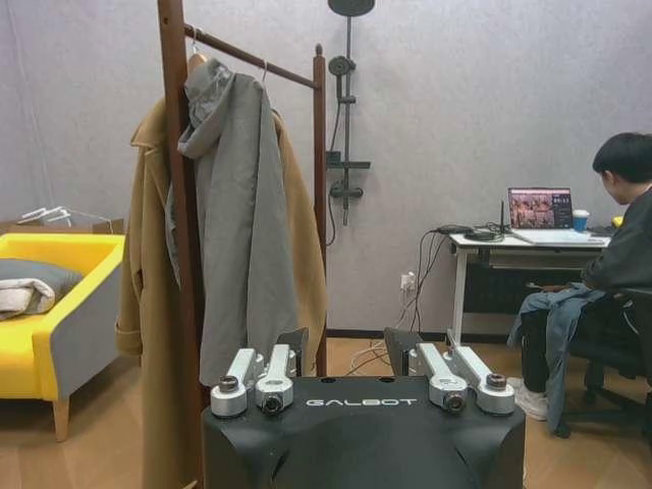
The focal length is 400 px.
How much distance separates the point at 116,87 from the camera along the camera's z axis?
8.100ft

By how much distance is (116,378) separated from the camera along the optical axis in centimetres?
213.4

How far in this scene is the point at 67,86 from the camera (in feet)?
8.18

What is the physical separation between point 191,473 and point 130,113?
219.4 cm

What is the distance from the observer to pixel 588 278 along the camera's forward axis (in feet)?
4.66

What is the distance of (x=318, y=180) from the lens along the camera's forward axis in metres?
1.62

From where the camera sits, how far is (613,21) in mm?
2169

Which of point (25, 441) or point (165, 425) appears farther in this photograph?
point (25, 441)

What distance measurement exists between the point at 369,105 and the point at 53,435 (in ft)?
7.47

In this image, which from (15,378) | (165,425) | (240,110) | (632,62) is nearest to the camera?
(240,110)

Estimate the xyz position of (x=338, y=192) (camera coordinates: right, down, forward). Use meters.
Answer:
(0.060, -0.345, 2.420)

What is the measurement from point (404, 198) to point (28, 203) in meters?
2.46

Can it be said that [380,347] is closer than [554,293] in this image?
No

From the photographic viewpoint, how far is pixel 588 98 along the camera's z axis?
7.405 ft

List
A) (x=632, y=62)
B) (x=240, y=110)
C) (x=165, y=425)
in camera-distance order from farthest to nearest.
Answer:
(x=632, y=62), (x=165, y=425), (x=240, y=110)

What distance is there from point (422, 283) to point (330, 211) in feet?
2.42

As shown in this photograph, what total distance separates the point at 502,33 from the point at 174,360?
2.35m

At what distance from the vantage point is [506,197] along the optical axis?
2405 millimetres

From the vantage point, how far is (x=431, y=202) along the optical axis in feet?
8.03

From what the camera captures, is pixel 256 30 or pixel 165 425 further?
pixel 256 30

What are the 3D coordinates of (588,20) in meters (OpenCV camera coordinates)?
(1.419, -1.251, 2.179)

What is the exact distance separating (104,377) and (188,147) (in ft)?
6.02

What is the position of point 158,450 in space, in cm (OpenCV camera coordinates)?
(-45.8, 54.2, 106.8)
